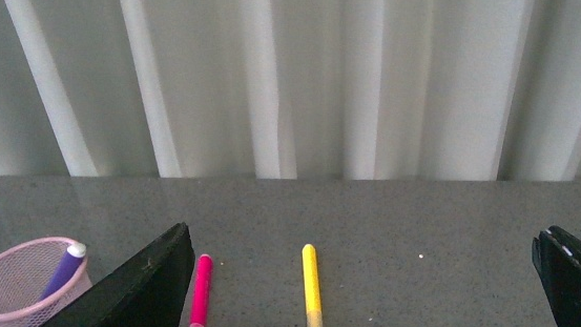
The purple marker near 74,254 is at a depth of 36 centimeters.
